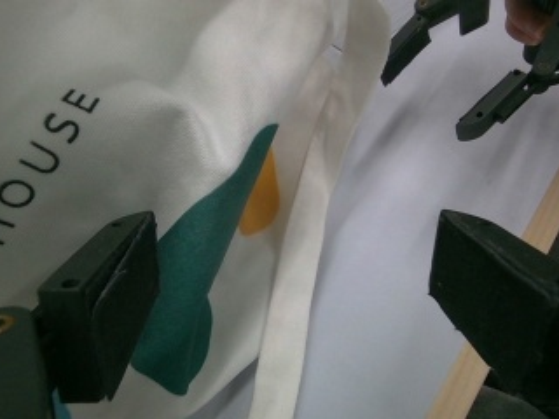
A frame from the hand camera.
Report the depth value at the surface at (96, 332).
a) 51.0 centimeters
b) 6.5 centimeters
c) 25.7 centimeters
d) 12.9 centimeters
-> b
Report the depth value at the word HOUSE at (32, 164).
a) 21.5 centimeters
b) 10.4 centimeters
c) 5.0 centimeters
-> b
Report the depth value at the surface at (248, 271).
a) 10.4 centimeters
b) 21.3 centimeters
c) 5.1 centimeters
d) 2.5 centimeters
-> b
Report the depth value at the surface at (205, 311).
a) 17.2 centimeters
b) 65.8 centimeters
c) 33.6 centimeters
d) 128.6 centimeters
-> a
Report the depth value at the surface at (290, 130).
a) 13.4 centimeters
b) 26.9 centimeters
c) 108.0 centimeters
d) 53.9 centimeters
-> b
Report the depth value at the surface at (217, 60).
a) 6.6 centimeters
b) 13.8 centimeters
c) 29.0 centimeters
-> b
